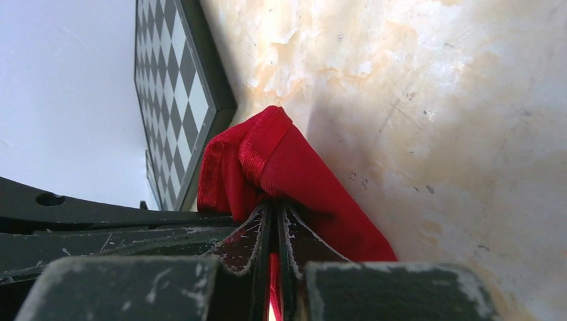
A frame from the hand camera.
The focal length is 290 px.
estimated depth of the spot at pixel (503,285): 8.0 centimeters
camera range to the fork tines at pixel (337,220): not in frame
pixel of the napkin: (301,167)
